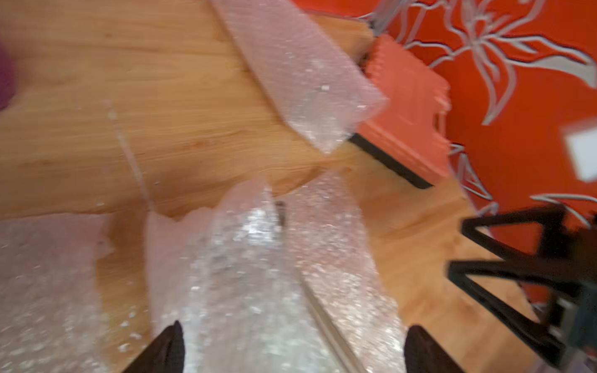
Q1. Tell me how far it is between the surface at (502, 28) and the surface at (344, 326).
1) 58.4 cm 2) 114.4 cm 3) 439.4 cm 4) 224.2 cm
A1. 1

Q2. Depth of the surface at (413, 14) from the viewer?
1) 126.2 cm 2) 66.2 cm
A2. 2

Q3. Quick one: depth of the surface at (314, 41)?
1) 36.0 cm 2) 23.3 cm
A3. 1

Q4. From the camera, how far is the surface at (344, 326)?
1) 15.5 cm 2) 7.2 cm 3) 33.2 cm 4) 71.3 cm
A4. 3

Q5. the depth at the surface at (420, 125)?
1) 48.6 cm 2) 83.0 cm
A5. 1

